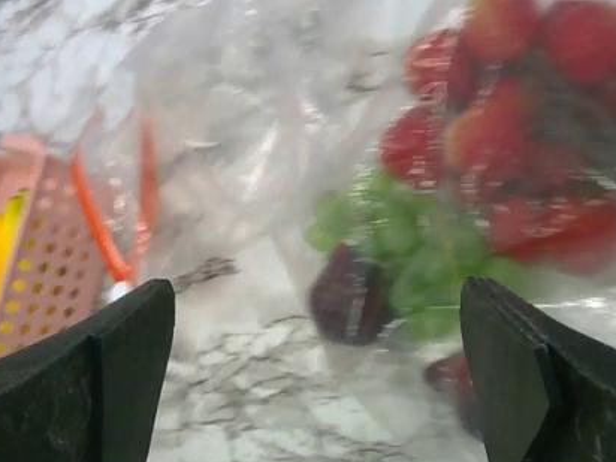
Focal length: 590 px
Does pixel (159, 208) lie farther from the camera than pixel (501, 138)?
A) No
B) Yes
Answer:
B)
Quick one: depth of pixel (492, 413)?
A) 20 centimetres
B) 12 centimetres
Answer:
B)
What distance separates pixel (396, 38) from the camera?
A) 62 centimetres
B) 170 centimetres
C) 38 centimetres
D) 103 centimetres
Answer:
C)
